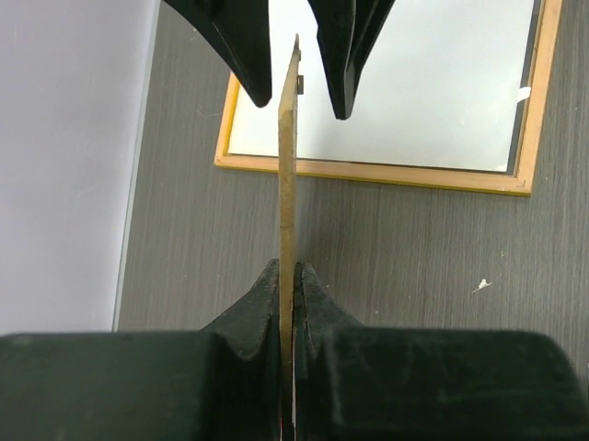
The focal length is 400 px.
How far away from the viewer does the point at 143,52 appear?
2.568 ft

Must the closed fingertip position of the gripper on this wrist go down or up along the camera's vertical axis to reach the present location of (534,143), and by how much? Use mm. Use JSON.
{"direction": "up", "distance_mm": 98}

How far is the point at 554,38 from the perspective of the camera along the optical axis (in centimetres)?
41.6

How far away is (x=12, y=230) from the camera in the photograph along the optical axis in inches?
23.90

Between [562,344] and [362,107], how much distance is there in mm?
356

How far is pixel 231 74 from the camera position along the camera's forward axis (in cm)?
64.4

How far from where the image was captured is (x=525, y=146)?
0.413m

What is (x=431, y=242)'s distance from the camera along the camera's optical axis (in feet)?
1.537

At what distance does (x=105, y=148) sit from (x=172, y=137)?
0.131 meters

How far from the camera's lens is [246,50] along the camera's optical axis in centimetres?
22.5

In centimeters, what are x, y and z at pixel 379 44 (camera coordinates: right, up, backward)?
(11.3, 23.4, -52.7)

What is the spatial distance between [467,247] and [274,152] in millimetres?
293

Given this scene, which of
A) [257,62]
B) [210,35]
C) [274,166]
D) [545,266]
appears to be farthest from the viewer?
[274,166]

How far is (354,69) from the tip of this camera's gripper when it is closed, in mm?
128

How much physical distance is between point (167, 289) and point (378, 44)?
0.506 metres

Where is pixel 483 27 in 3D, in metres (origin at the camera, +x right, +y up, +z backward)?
(0.221, 0.226, -0.462)

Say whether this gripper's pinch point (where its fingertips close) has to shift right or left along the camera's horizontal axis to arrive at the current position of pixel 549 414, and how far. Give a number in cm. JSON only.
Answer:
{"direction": "right", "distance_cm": 2.2}

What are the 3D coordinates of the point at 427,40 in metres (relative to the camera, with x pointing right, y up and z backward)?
(0.166, 0.224, -0.495)

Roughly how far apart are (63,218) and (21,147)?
0.425 ft

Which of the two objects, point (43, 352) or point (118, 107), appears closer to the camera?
point (43, 352)

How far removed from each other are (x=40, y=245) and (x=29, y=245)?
0.017 metres

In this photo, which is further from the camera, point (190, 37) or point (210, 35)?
point (190, 37)

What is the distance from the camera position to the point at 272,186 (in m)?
0.592

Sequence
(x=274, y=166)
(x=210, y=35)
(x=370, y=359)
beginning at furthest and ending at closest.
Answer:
(x=274, y=166) > (x=210, y=35) > (x=370, y=359)

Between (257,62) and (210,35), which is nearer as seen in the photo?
(210,35)

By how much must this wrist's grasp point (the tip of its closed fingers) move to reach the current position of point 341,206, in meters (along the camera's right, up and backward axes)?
(0.066, 0.038, -0.383)

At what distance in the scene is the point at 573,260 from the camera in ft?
1.299
